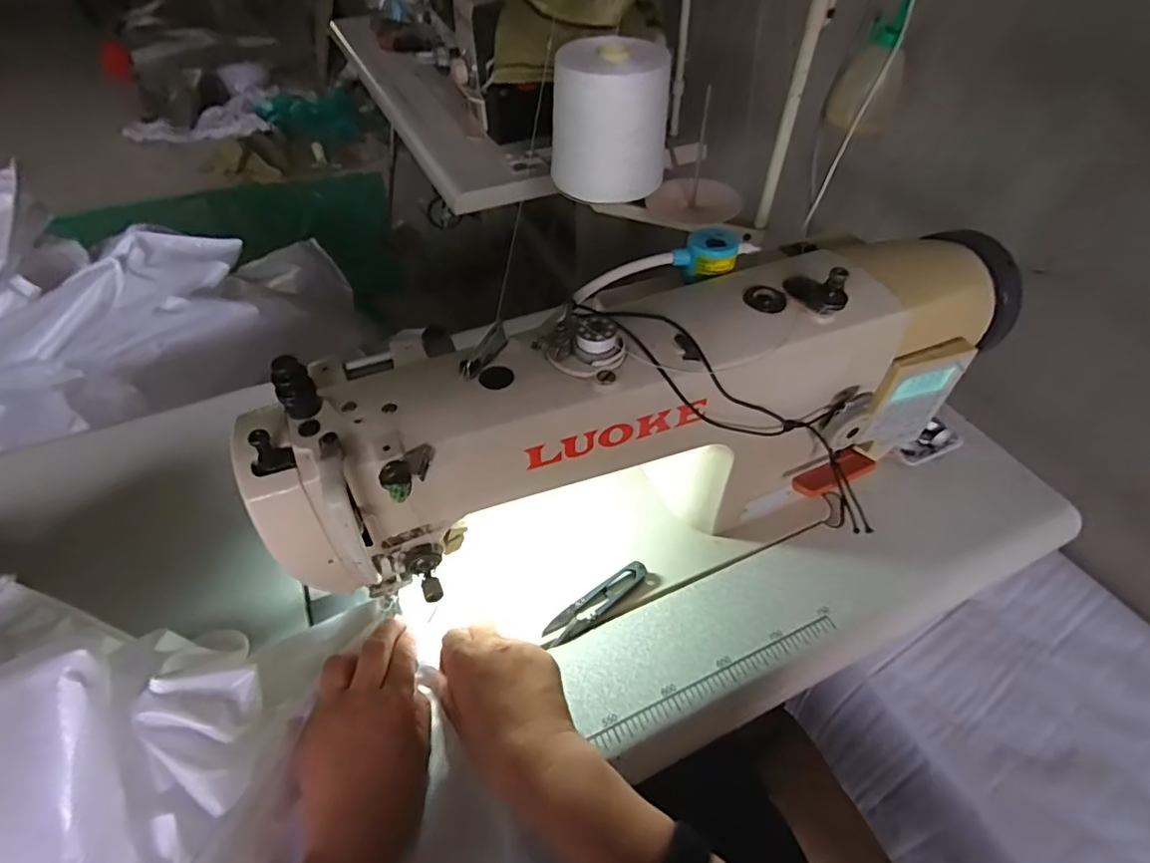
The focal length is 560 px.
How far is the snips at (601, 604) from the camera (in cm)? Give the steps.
Opposite edges: (542, 644), (647, 571)
Physical size ≈ 10.8 cm
Size in the image = √((647 - 542)² + (644 - 571)²) = 128 px
Depth = focal length × physical size / size in the image = 560 × 10.8 / 128 = 47.2 cm
